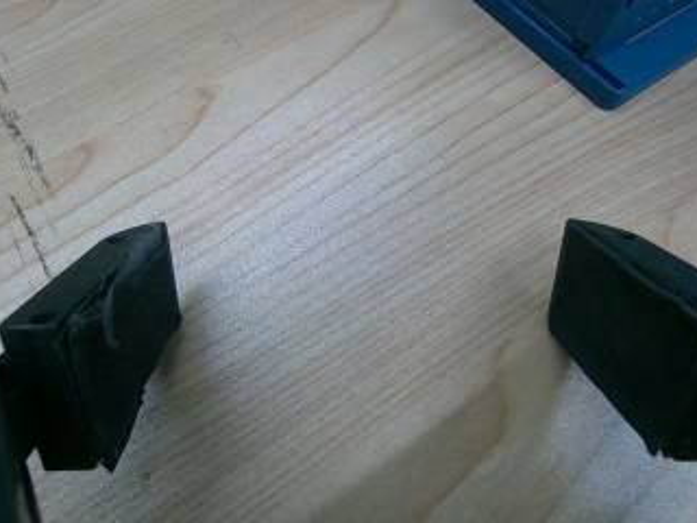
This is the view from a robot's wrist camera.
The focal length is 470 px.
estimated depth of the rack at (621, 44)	13 cm
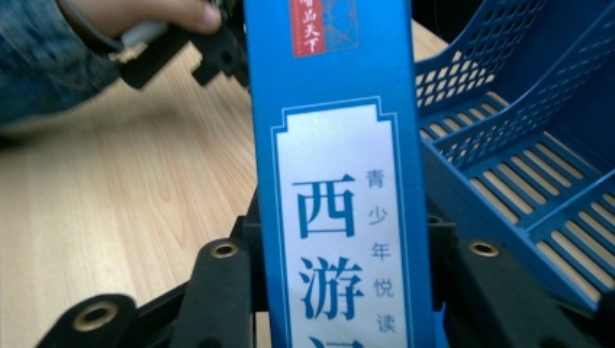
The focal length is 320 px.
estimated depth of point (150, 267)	25 cm
